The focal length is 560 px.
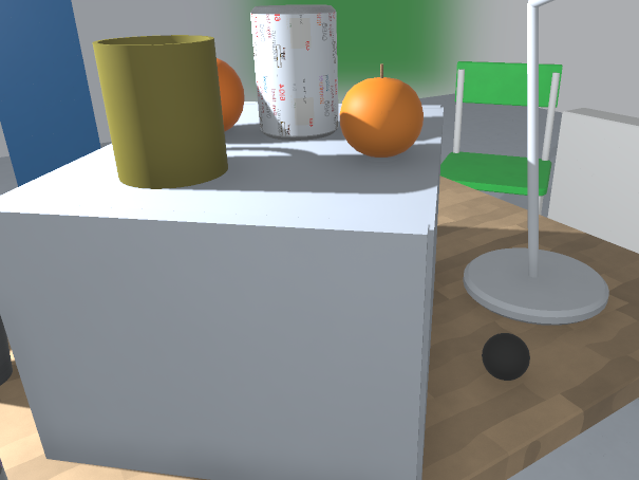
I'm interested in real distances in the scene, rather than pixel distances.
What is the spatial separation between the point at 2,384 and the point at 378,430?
37.4 cm

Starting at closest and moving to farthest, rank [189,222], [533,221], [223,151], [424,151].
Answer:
[189,222], [223,151], [424,151], [533,221]

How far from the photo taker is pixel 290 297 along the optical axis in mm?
340

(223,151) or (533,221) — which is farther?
(533,221)

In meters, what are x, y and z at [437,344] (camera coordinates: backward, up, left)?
(-0.562, -0.106, -0.120)

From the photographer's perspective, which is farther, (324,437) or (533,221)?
(533,221)

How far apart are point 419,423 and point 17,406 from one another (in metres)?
0.361

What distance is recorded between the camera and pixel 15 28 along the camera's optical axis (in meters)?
2.305

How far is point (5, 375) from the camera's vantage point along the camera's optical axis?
0.541 metres

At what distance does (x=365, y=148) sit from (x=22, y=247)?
0.243 meters

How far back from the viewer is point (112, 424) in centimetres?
41.9

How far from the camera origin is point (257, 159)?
450 millimetres

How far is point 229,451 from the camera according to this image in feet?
1.332

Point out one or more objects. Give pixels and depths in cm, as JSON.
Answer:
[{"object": "can", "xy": [296, 70], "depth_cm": 47.1}, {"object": "ball", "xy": [506, 356], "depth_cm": 48.3}, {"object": "mug", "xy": [163, 109], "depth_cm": 36.9}]

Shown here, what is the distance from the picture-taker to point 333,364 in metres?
0.354

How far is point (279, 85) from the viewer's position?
0.479 metres

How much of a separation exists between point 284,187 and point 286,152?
0.288ft

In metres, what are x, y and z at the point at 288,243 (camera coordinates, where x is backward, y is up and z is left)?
(-0.325, -0.002, 0.018)
